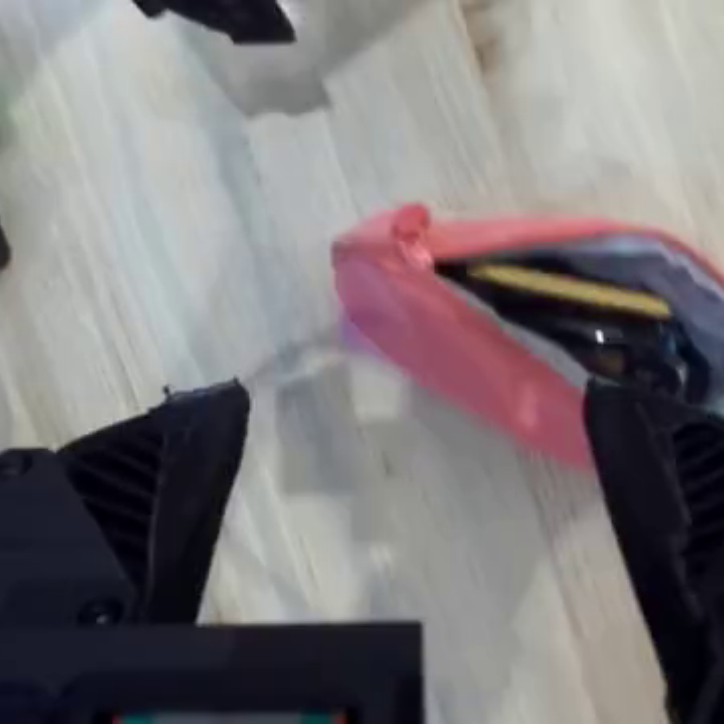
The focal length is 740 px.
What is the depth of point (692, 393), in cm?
40.3
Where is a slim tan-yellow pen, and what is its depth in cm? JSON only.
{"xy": [566, 288], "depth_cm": 38.9}
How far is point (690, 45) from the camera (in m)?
0.414
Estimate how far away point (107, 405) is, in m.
0.428
